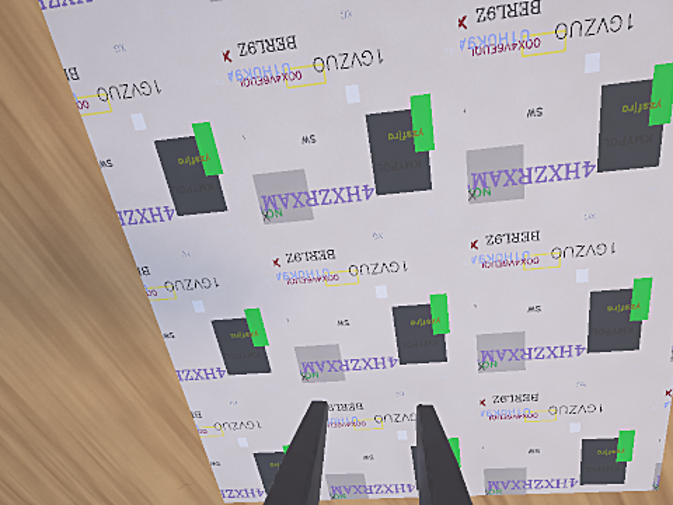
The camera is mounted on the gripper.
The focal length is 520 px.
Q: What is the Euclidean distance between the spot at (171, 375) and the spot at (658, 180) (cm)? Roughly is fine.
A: 21 cm
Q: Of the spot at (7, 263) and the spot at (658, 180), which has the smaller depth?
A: The spot at (658, 180)
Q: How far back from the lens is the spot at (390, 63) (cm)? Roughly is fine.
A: 17 cm
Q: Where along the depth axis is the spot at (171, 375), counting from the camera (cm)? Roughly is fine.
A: 24 cm
